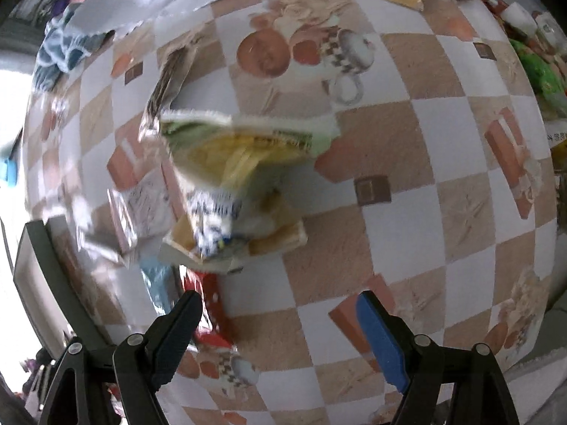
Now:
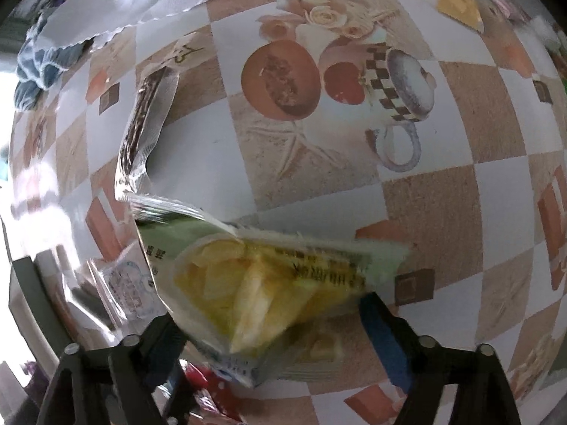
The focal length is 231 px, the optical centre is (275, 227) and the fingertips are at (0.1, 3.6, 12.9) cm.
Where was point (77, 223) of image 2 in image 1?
[98, 170]
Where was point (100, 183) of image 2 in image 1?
[124, 134]
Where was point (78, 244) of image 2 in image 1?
[97, 189]
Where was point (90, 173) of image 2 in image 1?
[115, 128]
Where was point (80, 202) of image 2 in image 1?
[103, 153]
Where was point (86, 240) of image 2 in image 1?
[105, 183]
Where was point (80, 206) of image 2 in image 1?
[102, 156]
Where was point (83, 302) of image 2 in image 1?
[95, 241]
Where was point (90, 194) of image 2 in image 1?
[114, 144]
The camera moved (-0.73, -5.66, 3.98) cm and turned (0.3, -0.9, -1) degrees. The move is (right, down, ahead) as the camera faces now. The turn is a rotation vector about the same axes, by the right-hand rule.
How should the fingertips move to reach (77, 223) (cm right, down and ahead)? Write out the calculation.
Match in image 1: (98, 170)
Lens distortion: too large to triangulate
Depth: about 14.7 cm
Right of the camera: about -17.4 cm
Down from the camera: about -0.3 cm
Offset = (right, down, depth) - fingertips = (-17.4, -0.3, 14.7) - (0.1, 3.6, 12.9) = (-17.5, -3.9, 1.8) cm
Is that point where the fingertips would close? no
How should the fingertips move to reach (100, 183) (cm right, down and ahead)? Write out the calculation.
Match in image 1: (124, 134)
Lens distortion: too large to triangulate
Depth: about 13.5 cm
Right of the camera: about -13.1 cm
Down from the camera: about -3.3 cm
Offset = (right, down, depth) - fingertips = (-13.1, -3.3, 13.5) - (0.1, 3.6, 12.9) = (-13.2, -6.9, 0.6) cm
Is that point where the fingertips would close? no
